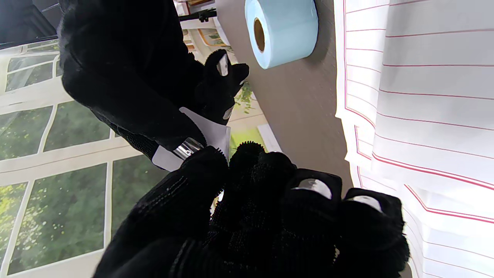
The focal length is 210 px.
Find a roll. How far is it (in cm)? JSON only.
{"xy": [282, 20], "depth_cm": 24.4}
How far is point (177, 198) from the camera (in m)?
0.07
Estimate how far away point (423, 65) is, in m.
0.12
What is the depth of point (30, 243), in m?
0.41
